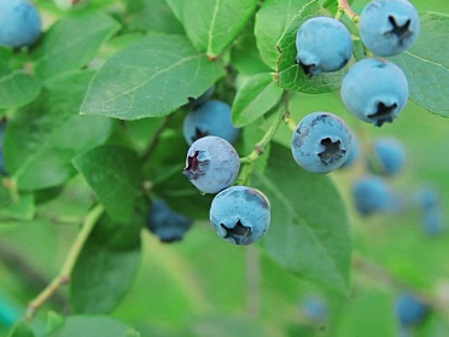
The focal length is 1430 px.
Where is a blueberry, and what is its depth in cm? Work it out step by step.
Pixel: (374, 91)
Edge pixels: (344, 76), (404, 104)
Size in pixels = sqrt((404 - 344)^2 + (104 - 76)^2) = 66 px
Real size: about 1.2 cm
Distance from the camera = focal length * real size / size in pixels = 1430 * 1.2 / 66 = 26.0 cm
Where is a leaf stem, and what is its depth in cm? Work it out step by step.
Pixel: (66, 262)
Edge pixels: (30, 318), (101, 205)
Size in pixels = sqrt((101 - 30)^2 + (318 - 205)^2) = 133 px
Real size: about 3.2 cm
Distance from the camera = focal length * real size / size in pixels = 1430 * 3.2 / 133 = 34.4 cm
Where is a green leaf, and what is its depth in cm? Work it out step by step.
Pixel: (305, 222)
Edge pixels: (272, 145), (338, 291)
Size in pixels = sqrt((338 - 272)^2 + (291 - 145)^2) = 160 px
Real size: about 3.7 cm
Distance from the camera = focal length * real size / size in pixels = 1430 * 3.7 / 160 = 33.1 cm
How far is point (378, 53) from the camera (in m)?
0.272
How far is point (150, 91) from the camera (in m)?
0.302
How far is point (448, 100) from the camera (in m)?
0.285
